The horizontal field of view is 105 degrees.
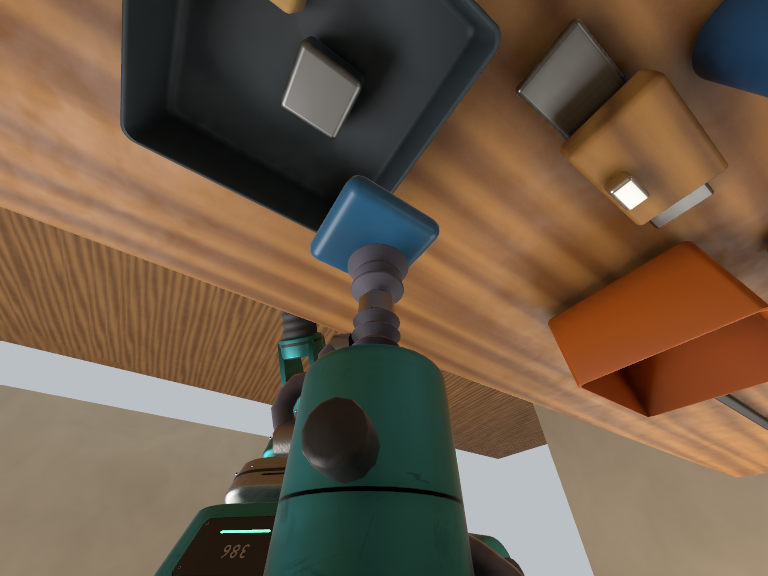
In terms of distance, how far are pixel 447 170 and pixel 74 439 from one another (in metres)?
3.497

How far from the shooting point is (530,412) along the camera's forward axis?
8.607 ft

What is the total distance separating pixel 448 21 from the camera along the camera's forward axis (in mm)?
176

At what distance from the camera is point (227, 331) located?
1784 mm

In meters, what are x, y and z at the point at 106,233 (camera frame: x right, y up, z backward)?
(-0.285, 0.056, -0.304)

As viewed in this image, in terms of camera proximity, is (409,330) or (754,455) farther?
(754,455)

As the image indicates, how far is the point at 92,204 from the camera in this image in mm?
280

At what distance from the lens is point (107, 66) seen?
0.205m

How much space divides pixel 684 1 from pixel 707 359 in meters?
0.376

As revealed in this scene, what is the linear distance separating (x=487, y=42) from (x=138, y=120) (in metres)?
0.212

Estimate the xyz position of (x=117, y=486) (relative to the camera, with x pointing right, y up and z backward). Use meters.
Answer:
(-2.084, -1.552, -2.311)

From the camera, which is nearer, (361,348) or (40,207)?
(361,348)

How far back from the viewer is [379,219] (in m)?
0.105

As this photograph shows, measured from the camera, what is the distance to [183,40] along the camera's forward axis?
0.183 metres

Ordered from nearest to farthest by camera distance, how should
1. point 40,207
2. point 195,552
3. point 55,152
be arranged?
point 55,152
point 40,207
point 195,552

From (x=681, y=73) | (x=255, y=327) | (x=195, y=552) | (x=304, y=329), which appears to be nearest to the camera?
(x=681, y=73)

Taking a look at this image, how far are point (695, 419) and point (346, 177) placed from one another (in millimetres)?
900

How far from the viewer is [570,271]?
1.111 feet

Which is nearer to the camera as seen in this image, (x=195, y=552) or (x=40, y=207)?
(x=40, y=207)

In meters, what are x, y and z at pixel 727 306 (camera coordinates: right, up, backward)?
(0.285, -0.015, -0.245)

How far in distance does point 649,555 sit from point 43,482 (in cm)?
380.8

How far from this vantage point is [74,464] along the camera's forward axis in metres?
2.256

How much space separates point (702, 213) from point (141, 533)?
3.483 m
